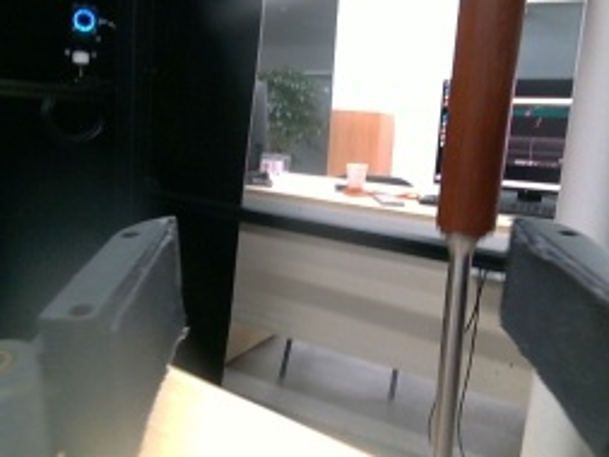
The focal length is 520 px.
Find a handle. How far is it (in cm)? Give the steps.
Location: (489, 75)
Opposite edges: (453, 78), (513, 85)
Apparent size = sqrt((513 - 453)^2 + (85 - 78)^2) = 60 px
Actual size: about 1.6 cm
Depth = focal length * actual size / apparent size = 520 * 1.6 / 60 = 13.9 cm
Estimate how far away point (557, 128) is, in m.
1.56
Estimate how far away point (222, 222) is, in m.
1.39
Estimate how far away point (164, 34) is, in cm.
141.3
